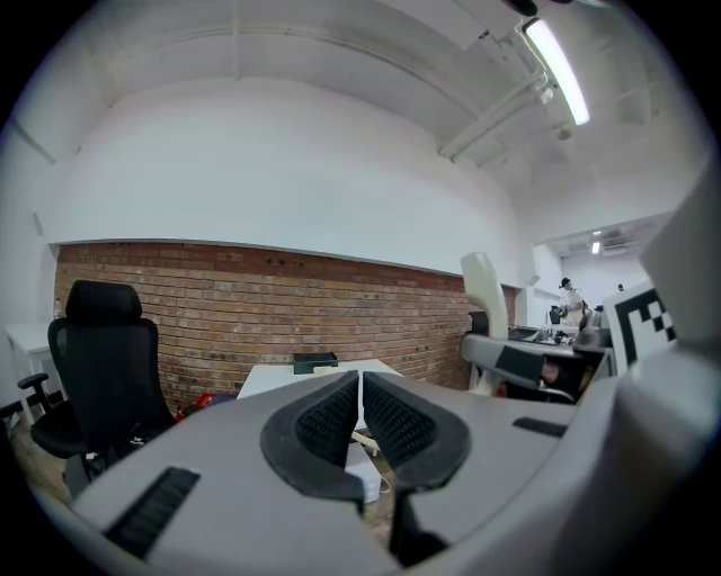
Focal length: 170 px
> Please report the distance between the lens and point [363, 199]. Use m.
1.08
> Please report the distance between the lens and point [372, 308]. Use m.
1.20
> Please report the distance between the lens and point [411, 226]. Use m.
1.23
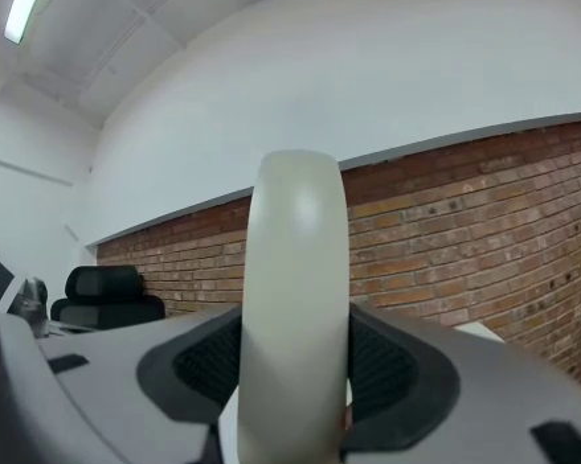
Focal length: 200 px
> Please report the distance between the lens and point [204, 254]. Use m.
1.09
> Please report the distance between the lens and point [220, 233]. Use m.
1.05
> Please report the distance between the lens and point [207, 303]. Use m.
1.05
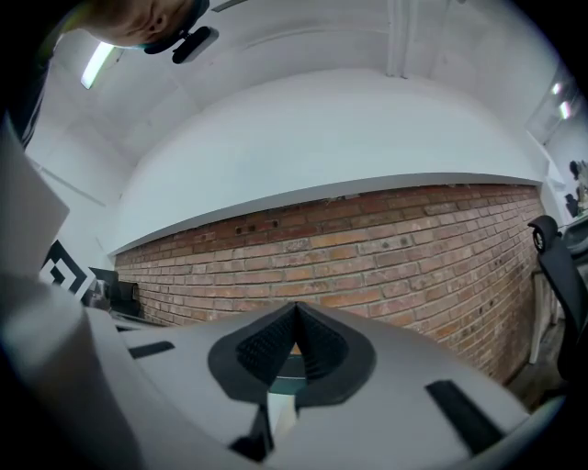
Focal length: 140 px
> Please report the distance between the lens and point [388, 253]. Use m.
0.49
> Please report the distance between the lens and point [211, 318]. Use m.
0.56
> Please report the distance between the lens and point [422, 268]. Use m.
0.44
